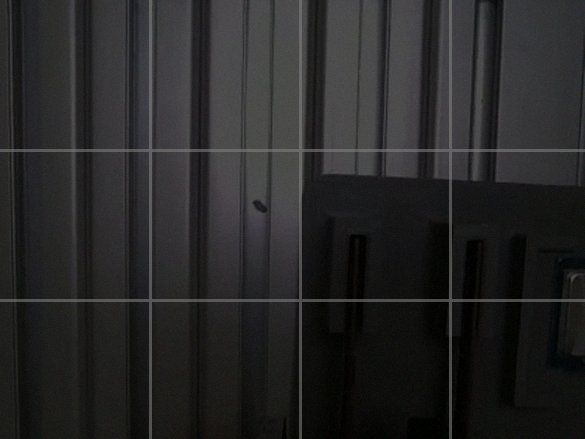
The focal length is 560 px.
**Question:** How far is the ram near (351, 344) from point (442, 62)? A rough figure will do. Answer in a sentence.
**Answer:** The distance from the ram near (351, 344) to point (442, 62) is 4 inches.

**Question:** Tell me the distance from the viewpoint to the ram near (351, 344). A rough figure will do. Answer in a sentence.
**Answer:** The range from the camera to the ram near (351, 344) is 7 inches.

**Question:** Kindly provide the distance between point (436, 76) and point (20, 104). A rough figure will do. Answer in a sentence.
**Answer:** Going straight from point (436, 76) to point (20, 104) covers 6 inches.

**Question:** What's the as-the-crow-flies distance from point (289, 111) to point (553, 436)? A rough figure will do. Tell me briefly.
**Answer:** Straight-line distance, point (289, 111) to point (553, 436): 6 inches.

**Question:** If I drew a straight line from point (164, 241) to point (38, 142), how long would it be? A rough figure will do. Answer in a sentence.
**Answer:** Point (164, 241) and point (38, 142) sit about 2 inches from each other.

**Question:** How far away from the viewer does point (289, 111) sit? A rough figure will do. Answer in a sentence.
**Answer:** Looking through the camera, point (289, 111) is about 8 inches away.

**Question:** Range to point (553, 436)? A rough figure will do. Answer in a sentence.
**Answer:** The distance between the lens and point (553, 436) is 7 inches.

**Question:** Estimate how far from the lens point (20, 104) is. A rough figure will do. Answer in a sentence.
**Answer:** The estimated depth of point (20, 104) from the camera is 8 inches.

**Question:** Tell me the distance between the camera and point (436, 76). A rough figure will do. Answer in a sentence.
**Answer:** The estimated depth of point (436, 76) from the camera is 8 inches.

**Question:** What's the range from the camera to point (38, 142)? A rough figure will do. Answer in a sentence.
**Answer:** Point (38, 142) appears at a camera distance of 8 inches.

